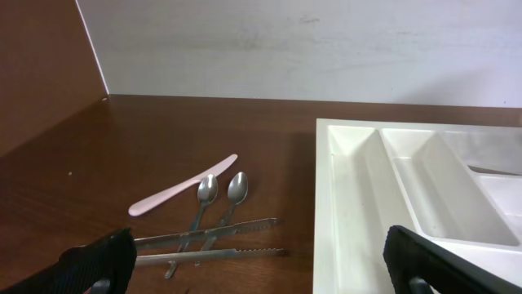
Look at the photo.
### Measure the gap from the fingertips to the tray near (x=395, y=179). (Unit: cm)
Approximately 26.0 centimetres.

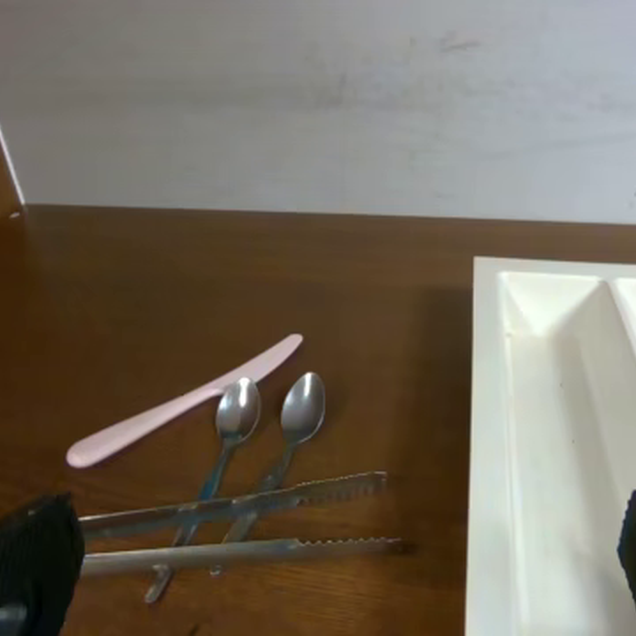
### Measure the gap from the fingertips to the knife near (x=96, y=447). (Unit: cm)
Approximately 29.8 centimetres.

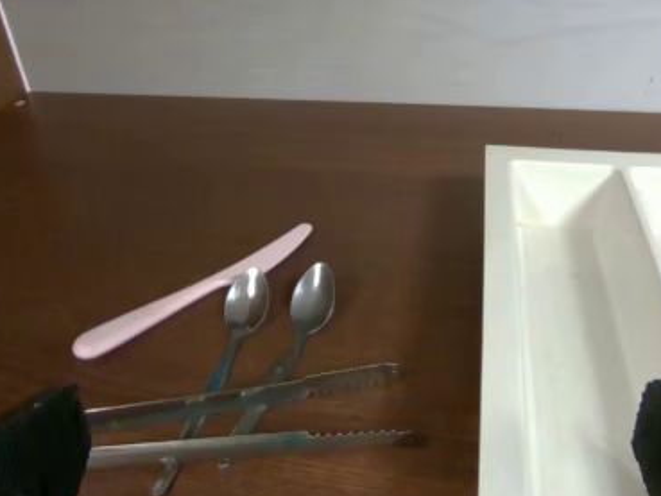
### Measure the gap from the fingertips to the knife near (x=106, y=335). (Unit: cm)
Approximately 29.7 centimetres.

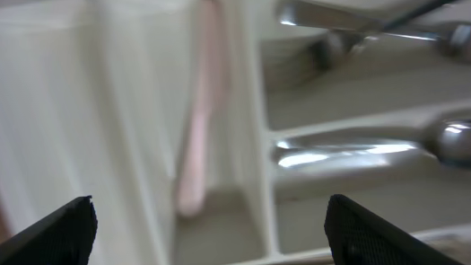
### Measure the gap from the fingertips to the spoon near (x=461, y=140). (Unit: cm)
Approximately 24.6 centimetres.

